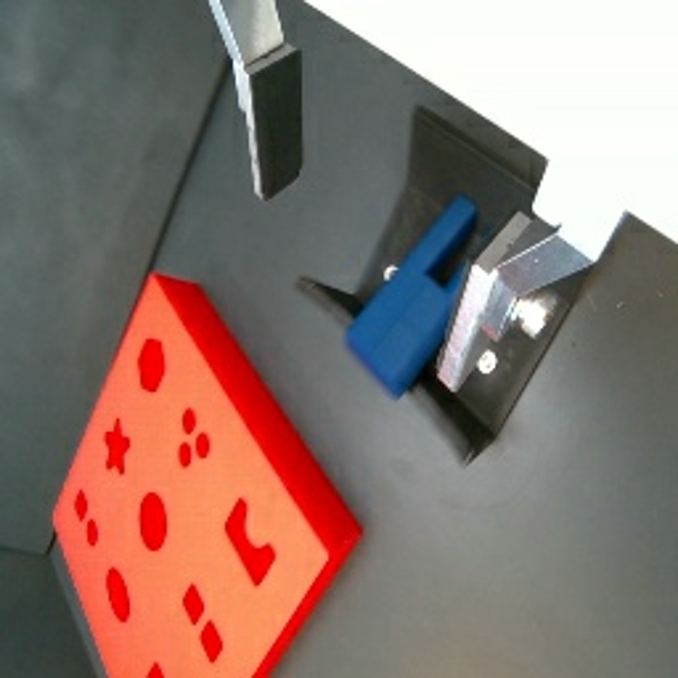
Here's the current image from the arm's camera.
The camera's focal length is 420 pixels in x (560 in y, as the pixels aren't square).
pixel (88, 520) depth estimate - 38 cm
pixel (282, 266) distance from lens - 34 cm
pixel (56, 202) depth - 38 cm
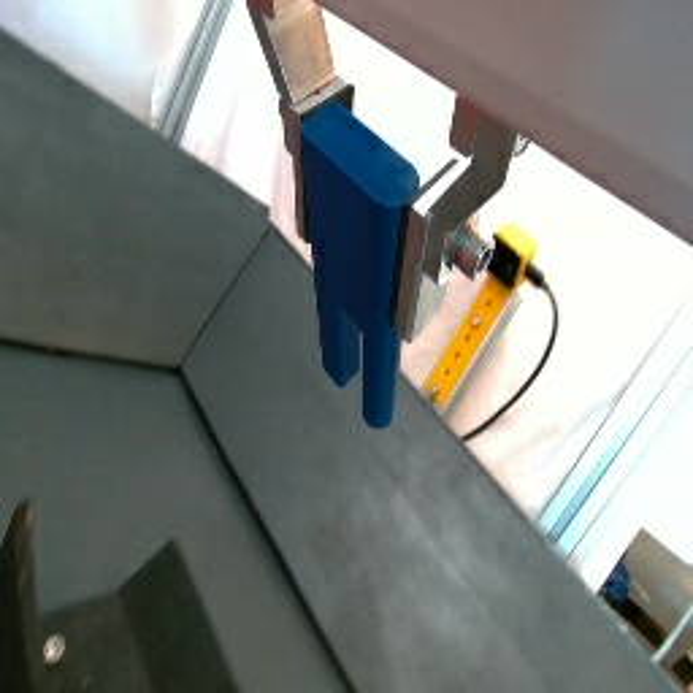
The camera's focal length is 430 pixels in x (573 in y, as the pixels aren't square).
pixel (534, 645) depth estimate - 35 cm
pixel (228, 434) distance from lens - 45 cm
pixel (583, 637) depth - 35 cm
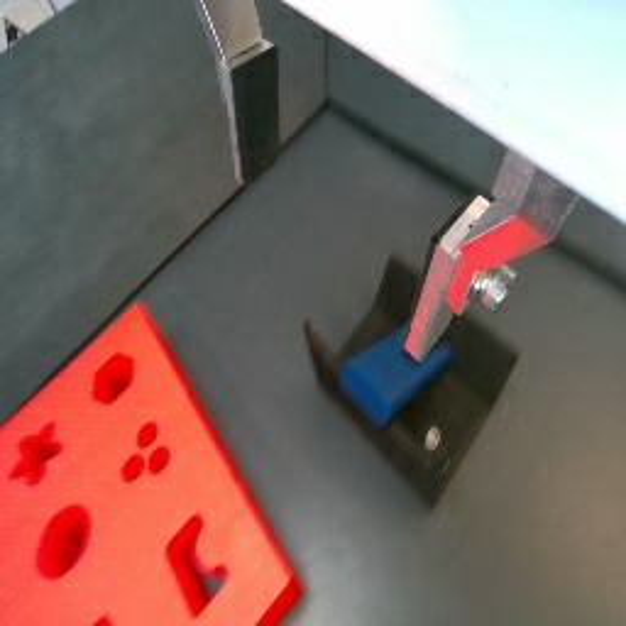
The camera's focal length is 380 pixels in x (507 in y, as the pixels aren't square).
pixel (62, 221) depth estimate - 39 cm
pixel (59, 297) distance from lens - 39 cm
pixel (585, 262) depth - 35 cm
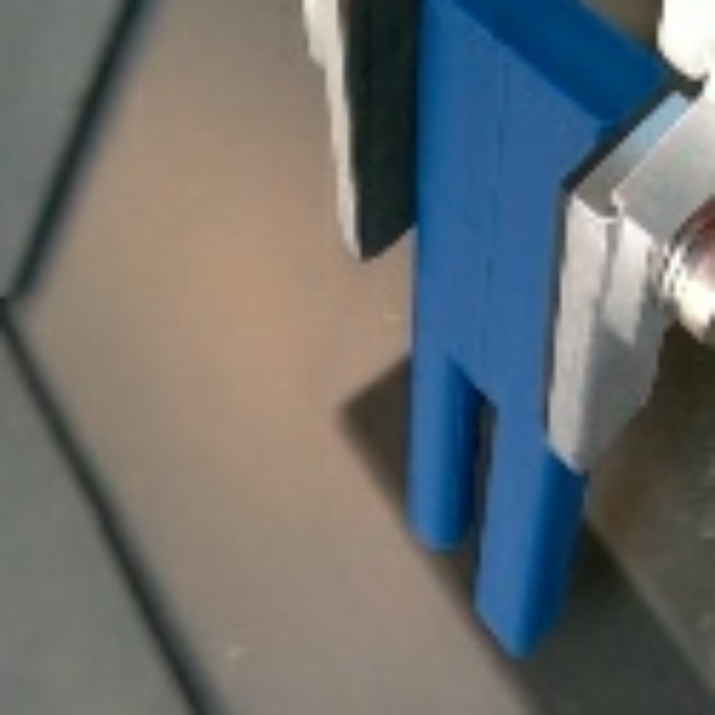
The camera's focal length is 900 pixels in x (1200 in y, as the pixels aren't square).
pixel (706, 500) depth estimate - 22 cm
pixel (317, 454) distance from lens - 31 cm
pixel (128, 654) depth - 34 cm
